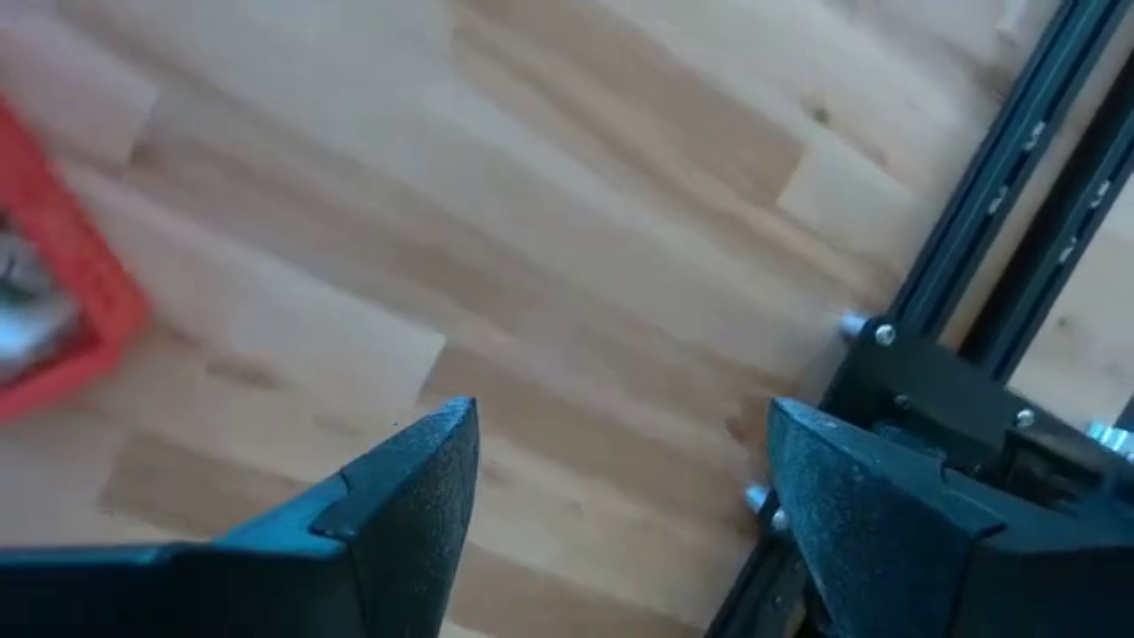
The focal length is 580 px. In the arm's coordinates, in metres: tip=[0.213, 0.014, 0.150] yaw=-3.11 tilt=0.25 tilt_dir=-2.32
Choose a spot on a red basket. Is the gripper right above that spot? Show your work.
Red basket: pixel (41, 206)
Where the gripper would land: (536, 296)
Error right in the picture ~ -0.175 m
Error up in the picture ~ 0.041 m
Picture right, in the arm's axes = (cos(yaw), sin(yaw)) = (cos(-3.11), sin(-3.11)) = (-1.000, -0.032)
Picture up, in the arm's axes = (-sin(yaw), cos(yaw)) = (0.032, -1.000)
Move = error right * picture right + error up * picture up = -0.175 * (-1.000, -0.032) + 0.041 * (0.032, -1.000) = (0.176, -0.035) m
New position = tip + move = (0.213, 0.014) + (0.176, -0.035) = (0.389, -0.021) m
Length of the move = sqrt(0.176**2 + (-0.035)**2) = 0.179 m
Lined up (within 0.02 m)? 0.179 >= 0.02, so no
